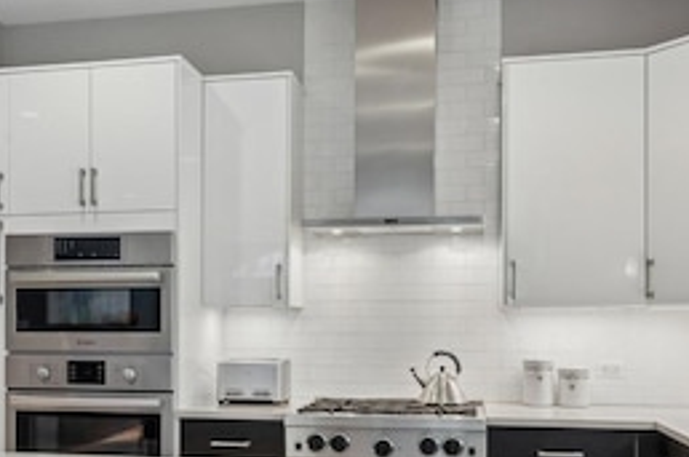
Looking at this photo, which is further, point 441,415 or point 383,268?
point 383,268

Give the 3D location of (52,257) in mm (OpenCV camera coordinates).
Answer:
(-1228, 127, 3587)

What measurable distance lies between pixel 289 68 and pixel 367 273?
3.39 ft

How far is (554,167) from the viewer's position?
3716 mm

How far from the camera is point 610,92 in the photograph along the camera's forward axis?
146 inches

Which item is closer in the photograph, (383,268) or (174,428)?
(174,428)

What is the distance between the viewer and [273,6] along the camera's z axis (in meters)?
4.28

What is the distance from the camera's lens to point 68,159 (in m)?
3.65

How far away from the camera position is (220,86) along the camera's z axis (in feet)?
12.9

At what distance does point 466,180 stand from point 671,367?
3.96 feet

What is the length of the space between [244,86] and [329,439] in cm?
158

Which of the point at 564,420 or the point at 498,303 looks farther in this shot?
the point at 498,303

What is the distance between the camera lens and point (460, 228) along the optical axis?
387cm

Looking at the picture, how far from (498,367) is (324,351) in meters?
0.79

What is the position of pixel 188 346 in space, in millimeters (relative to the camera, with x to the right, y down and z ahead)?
(-663, 500, 3619)

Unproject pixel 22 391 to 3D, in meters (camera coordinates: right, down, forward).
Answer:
(-1.35, 0.68, 3.52)

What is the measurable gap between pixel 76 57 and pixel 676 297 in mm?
2959

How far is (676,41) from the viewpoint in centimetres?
363

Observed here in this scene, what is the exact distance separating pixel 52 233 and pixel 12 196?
248mm

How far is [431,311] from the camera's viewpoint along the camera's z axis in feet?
13.2

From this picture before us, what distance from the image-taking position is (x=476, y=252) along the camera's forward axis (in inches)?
159
